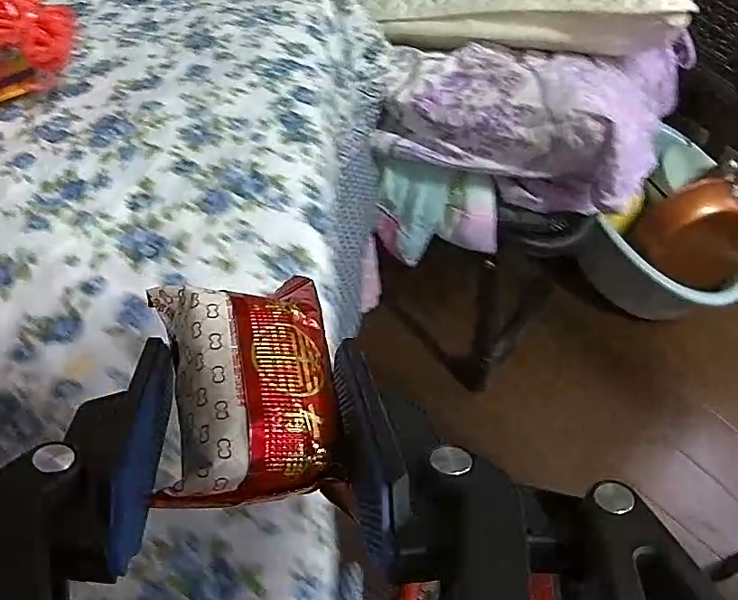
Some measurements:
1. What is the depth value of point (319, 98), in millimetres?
282 millimetres
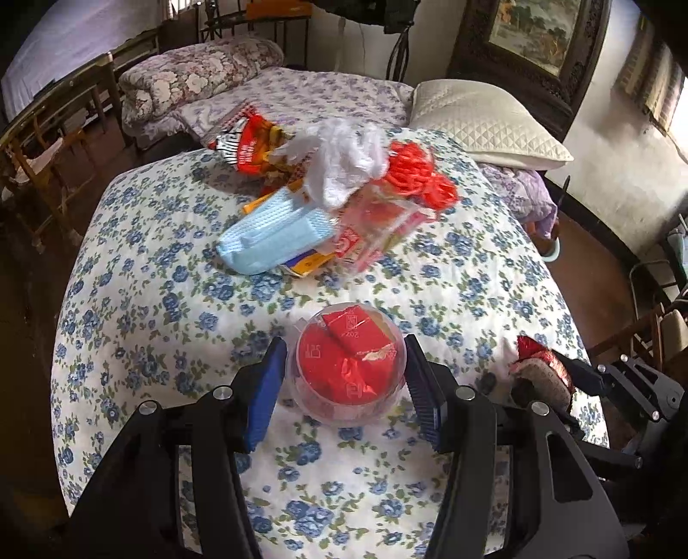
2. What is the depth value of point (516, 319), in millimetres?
179 millimetres
